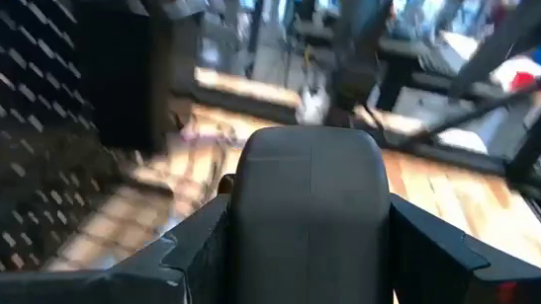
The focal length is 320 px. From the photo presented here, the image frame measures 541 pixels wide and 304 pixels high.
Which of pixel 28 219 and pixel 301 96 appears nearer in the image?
pixel 28 219

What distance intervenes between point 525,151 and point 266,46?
243.0 centimetres

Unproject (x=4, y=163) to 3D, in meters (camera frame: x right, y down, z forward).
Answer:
(-0.190, 0.008, 0.233)

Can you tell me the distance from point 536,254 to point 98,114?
0.590 meters

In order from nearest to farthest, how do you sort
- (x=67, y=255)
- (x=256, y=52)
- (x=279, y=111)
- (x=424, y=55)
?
(x=67, y=255), (x=279, y=111), (x=424, y=55), (x=256, y=52)

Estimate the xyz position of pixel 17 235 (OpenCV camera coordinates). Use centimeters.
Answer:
(-20.1, 6.6, 25.8)

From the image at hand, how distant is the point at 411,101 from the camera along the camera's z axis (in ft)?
3.699

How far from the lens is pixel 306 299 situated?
8.2 cm

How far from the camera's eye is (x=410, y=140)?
61.6 centimetres

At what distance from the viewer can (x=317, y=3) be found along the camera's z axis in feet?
3.530

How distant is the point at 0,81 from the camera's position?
21.5cm

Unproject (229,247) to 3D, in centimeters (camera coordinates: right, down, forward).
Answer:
(-1.1, 2.6, 8.6)

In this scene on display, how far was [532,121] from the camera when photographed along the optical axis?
0.554 m

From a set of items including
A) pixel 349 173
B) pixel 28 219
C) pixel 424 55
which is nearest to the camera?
pixel 349 173

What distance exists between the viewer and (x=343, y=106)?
1.987 ft

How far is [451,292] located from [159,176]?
42.8 cm

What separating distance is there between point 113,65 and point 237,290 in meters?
0.225

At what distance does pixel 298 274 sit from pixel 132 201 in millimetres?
354

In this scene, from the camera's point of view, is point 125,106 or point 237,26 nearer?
point 125,106

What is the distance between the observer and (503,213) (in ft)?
1.691

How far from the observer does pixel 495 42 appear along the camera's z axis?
0.482ft

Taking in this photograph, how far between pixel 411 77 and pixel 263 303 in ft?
3.777

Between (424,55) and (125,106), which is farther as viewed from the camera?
(424,55)
